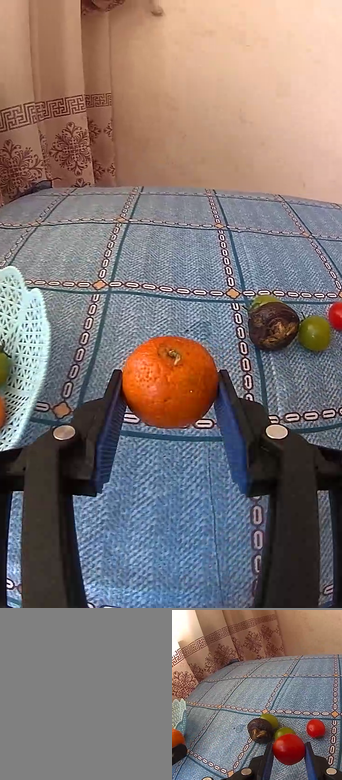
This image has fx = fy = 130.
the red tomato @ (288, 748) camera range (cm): 10
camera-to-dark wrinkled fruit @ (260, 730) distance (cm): 18
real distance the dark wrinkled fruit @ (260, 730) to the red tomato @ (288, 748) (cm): 8
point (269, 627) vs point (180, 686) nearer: point (180, 686)
